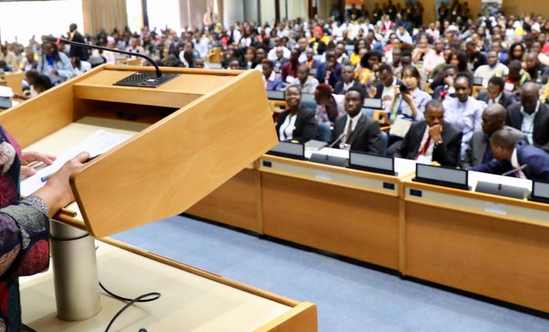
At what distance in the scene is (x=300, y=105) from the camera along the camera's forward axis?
19.9 feet

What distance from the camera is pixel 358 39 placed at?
1435cm

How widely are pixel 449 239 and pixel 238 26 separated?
15.4 metres

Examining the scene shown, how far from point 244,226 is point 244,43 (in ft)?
35.3

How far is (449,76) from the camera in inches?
298

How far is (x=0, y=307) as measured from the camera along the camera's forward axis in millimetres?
1376

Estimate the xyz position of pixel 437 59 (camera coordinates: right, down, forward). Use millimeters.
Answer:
(2529, -1652, 10491)

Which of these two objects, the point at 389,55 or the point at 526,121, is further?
the point at 389,55

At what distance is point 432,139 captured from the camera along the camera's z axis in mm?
5234

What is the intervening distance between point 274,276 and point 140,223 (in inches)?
124

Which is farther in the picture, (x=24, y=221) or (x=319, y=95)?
(x=319, y=95)

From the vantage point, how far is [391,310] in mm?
3886

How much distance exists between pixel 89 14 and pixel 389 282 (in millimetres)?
16498

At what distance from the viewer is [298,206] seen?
4834mm

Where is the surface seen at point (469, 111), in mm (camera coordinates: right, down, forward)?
(1766, -497, 6153)

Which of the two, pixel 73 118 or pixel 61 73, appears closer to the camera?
pixel 73 118

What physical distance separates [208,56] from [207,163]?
14.0 m

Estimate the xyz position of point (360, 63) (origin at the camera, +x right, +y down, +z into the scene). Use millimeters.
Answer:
(1269, -1517, 10013)

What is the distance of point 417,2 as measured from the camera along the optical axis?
23849mm

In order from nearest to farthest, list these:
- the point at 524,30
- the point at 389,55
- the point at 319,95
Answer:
1. the point at 319,95
2. the point at 389,55
3. the point at 524,30

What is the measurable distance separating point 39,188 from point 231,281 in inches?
26.4

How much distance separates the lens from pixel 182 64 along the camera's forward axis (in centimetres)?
1217

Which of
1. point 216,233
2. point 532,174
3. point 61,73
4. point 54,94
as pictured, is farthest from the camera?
point 61,73
